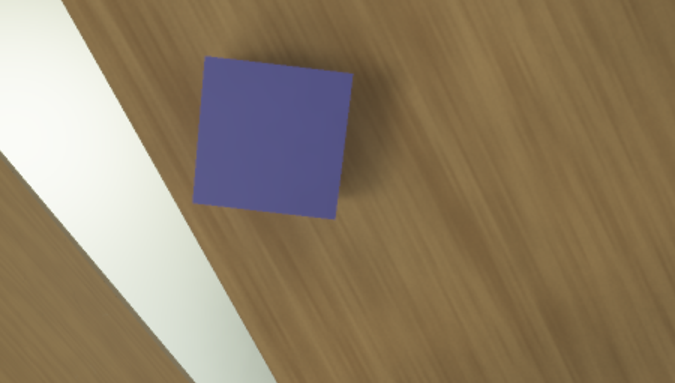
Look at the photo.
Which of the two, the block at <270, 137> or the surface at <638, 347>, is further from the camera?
the surface at <638, 347>
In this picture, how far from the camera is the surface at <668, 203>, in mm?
181 mm
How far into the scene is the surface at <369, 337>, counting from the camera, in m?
0.184 m
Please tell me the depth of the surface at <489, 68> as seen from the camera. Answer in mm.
177 mm
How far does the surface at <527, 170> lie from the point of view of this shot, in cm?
18.0 cm
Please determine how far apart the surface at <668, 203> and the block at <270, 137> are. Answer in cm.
9.4 cm
